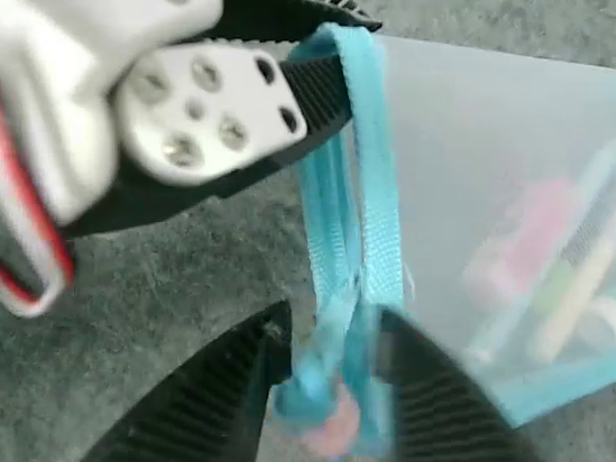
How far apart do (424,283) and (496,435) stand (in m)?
0.122

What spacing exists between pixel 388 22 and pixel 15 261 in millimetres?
197

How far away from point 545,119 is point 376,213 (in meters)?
0.152

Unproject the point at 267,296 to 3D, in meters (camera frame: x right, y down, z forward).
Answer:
(-0.018, 0.029, 0.222)

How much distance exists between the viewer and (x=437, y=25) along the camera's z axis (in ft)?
0.807

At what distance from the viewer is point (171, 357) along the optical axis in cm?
21.5

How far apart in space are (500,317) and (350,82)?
0.394ft

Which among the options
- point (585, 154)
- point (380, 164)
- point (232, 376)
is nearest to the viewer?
point (232, 376)

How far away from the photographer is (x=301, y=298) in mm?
222

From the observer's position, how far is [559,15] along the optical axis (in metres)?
0.254

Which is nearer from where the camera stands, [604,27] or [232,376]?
[232,376]

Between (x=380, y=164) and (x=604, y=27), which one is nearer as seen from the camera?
(x=380, y=164)

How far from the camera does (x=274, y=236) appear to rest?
22.5cm

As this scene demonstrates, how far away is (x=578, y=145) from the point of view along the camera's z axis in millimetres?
246

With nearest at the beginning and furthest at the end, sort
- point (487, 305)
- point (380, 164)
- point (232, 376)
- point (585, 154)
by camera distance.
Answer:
point (232, 376) < point (380, 164) < point (487, 305) < point (585, 154)

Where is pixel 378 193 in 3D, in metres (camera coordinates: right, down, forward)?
(0.020, -0.011, 0.142)

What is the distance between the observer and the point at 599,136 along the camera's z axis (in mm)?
248

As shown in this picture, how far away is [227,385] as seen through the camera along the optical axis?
10.0 cm

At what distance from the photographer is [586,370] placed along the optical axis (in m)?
0.227

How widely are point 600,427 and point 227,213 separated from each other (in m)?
0.198

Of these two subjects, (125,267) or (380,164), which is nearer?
(380,164)

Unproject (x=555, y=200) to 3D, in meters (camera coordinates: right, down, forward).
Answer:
(0.110, -0.014, 0.220)
